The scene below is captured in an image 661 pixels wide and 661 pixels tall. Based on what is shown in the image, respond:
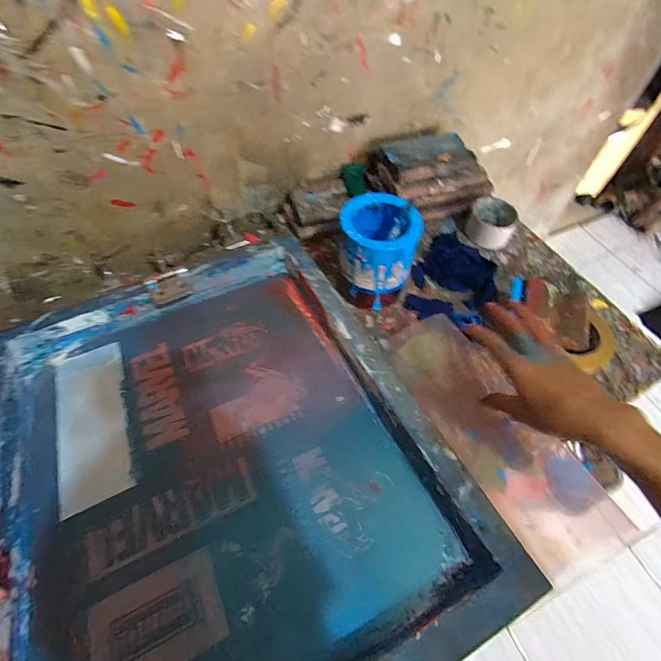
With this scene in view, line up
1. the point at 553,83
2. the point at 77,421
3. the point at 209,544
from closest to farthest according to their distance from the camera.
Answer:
the point at 209,544, the point at 77,421, the point at 553,83

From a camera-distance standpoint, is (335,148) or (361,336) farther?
(335,148)

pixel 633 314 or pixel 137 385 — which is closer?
pixel 137 385

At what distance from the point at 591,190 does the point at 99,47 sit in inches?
78.85

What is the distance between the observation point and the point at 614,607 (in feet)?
3.044

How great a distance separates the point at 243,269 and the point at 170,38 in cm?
30.0

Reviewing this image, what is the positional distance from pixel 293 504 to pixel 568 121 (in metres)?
1.045

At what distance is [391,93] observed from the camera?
0.642 metres

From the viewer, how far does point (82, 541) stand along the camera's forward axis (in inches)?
15.15

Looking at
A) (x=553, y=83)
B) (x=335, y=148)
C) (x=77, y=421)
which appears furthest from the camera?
(x=553, y=83)

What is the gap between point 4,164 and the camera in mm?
490

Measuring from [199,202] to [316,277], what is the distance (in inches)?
10.26

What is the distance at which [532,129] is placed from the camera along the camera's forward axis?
860 millimetres

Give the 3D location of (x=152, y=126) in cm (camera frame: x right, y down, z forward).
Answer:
(-24.7, -28.4, 52.9)

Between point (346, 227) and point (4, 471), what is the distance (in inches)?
19.09

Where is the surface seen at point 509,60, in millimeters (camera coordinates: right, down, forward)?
(330, -497, 701)

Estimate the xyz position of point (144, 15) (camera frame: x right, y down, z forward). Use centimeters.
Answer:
(-21.3, -36.0, 43.6)

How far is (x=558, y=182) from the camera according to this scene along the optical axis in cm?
108.2

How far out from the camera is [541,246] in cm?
70.0

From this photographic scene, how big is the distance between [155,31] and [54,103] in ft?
0.494

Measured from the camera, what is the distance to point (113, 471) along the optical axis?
0.431m

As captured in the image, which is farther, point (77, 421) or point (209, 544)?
point (77, 421)

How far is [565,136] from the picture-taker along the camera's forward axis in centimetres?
94.0
